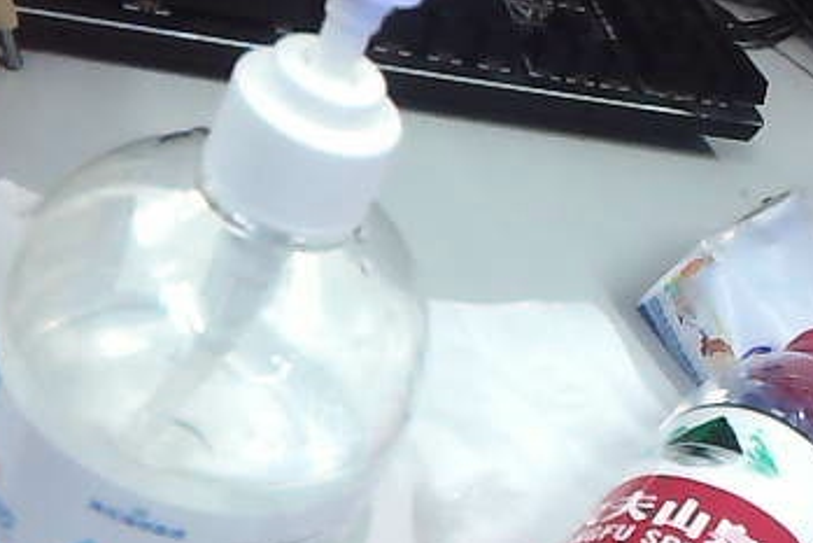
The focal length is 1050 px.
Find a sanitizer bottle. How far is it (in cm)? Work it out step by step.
Position in the image: (199, 364)
Edge pixels: (41, 207), (421, 319)
Apparent span = √((421 − 41)² + (319 − 207)²) = 396 px
Physical span ≈ 7.3 cm
Distance = focal length × physical span / apparent span = 1050 × 7.3 / 396 = 19.4 cm
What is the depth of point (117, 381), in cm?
18.0
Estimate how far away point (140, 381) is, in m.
0.18
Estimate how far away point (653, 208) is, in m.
0.48
